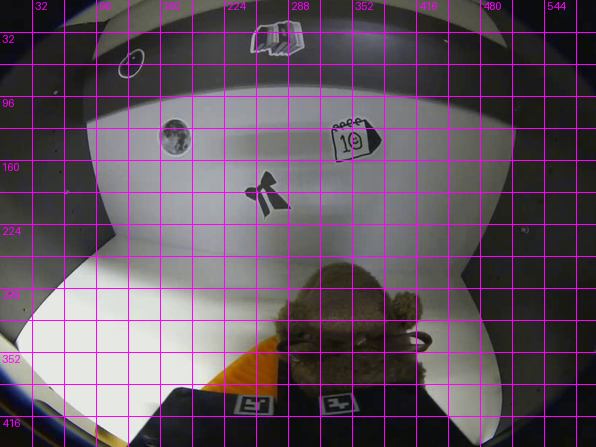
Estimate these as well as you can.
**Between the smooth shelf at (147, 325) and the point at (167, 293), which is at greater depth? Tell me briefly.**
The point at (167, 293), by depth.

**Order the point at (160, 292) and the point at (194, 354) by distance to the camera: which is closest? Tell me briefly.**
Should be the point at (194, 354).

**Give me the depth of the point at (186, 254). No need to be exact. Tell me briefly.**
It's about 261 mm away.

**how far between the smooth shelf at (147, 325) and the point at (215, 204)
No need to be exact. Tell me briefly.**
Close to 154 mm.

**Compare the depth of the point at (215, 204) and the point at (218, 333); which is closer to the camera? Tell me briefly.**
The point at (218, 333) sits closer.

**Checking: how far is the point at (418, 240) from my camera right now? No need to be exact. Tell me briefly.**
Maybe 220 mm.

